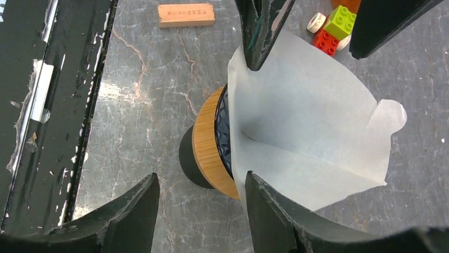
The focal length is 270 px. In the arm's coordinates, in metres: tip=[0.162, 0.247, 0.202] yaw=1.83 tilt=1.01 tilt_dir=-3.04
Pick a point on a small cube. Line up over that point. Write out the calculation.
Small cube: pixel (326, 42)
Spot straight below the gripper: (167, 178)
Error right in the picture ≈ 0.219 m
Error up in the picture ≈ 0.190 m
Picture right, in the arm's axes = (cos(yaw), sin(yaw)) = (cos(1.83), sin(1.83)) = (-0.256, 0.967)
Picture up, in the arm's axes = (-sin(yaw), cos(yaw)) = (-0.967, -0.256)
Move = error right × picture right + error up × picture up = 0.219 × (-0.256, 0.967) + 0.190 × (-0.967, -0.256) = (-0.240, 0.163) m
Target = tip + move = (0.162, 0.247) + (-0.240, 0.163) = (-0.078, 0.410) m
Distance to move = √((-0.240)² + 0.163²) = 0.290 m
Lined up before moving (within 0.02 m)? 0.290 ≥ 0.02, so no
